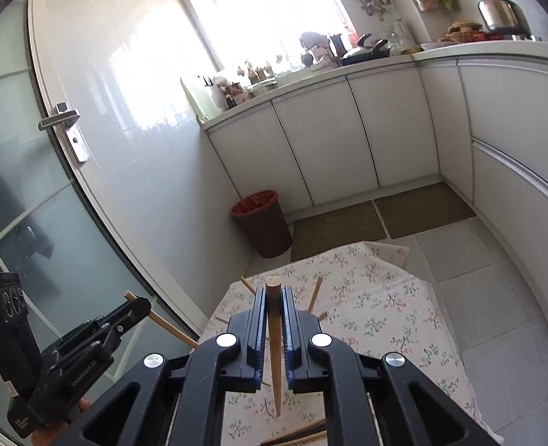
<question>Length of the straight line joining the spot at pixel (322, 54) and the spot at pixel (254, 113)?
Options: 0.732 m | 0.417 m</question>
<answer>0.732 m</answer>
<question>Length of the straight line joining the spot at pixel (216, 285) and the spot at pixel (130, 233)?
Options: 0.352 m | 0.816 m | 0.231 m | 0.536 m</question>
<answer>0.536 m</answer>
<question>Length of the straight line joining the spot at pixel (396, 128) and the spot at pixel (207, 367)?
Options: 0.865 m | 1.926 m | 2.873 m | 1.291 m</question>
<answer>1.291 m</answer>
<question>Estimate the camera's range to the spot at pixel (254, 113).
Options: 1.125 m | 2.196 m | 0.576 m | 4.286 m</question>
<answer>1.125 m</answer>
